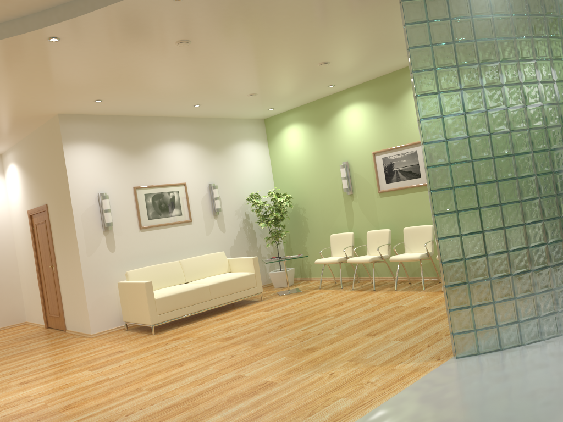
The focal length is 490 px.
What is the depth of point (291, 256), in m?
8.472
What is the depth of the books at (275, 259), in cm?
855.3
